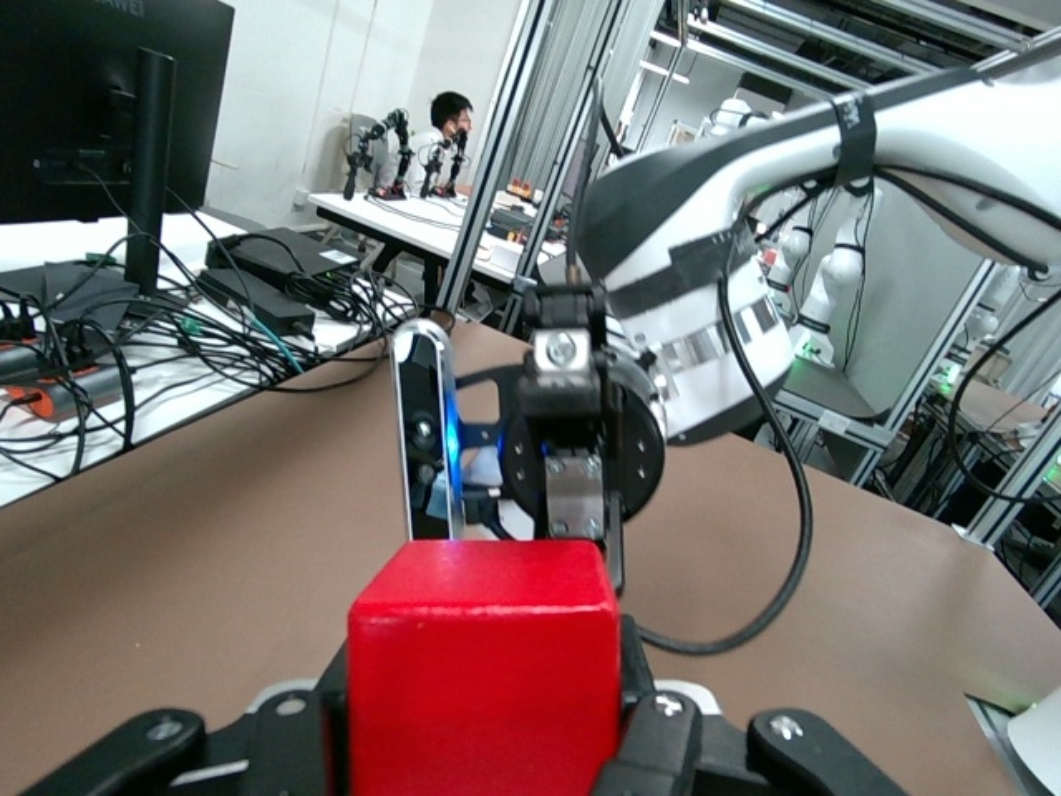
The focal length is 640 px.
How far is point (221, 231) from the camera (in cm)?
132.8
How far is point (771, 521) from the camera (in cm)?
104.0
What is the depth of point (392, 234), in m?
2.121
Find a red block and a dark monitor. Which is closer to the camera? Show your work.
Red block: pixel (484, 645), depth ≈ 10.9 cm
Dark monitor: pixel (111, 82), depth ≈ 81.7 cm
Depths: 10.9 < 81.7
Closer: red block
